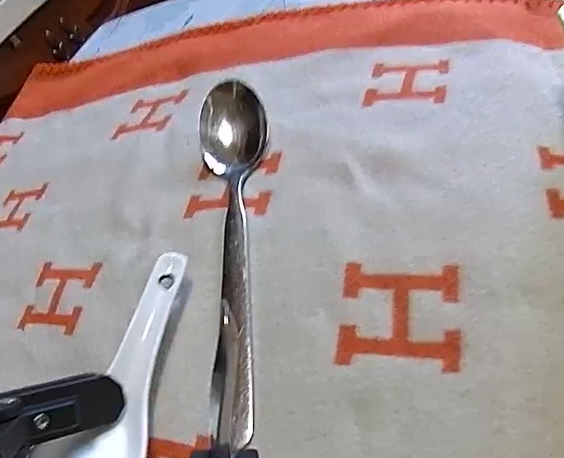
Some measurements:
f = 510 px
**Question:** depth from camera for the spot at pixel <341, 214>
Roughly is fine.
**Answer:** It's about 8 in away.

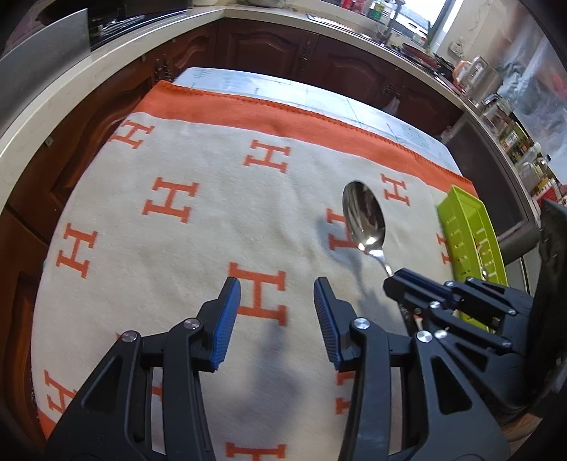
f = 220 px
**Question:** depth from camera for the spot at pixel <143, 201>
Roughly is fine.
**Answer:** It's about 7 in away.

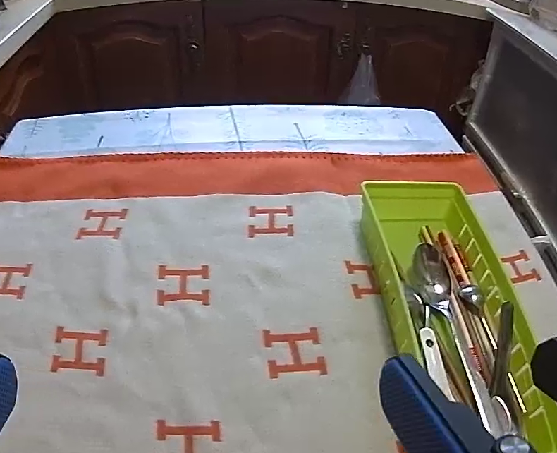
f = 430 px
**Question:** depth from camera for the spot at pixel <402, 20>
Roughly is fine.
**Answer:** It's about 36 in away.

